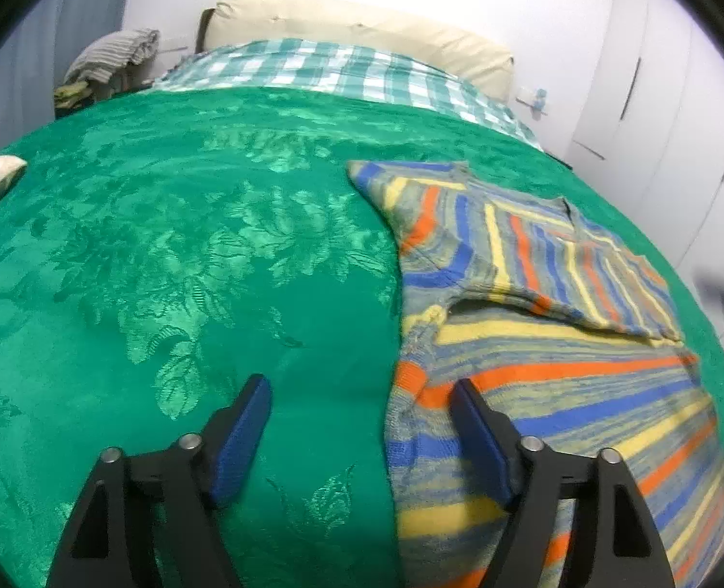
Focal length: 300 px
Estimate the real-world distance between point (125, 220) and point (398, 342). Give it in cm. 17.0 centimetres
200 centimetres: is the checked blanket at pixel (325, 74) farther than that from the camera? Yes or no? No
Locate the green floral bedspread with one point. (194, 254)
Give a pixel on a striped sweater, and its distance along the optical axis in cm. (547, 371), 11.8 centimetres
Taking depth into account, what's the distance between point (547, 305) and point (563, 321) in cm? 2.0 centimetres
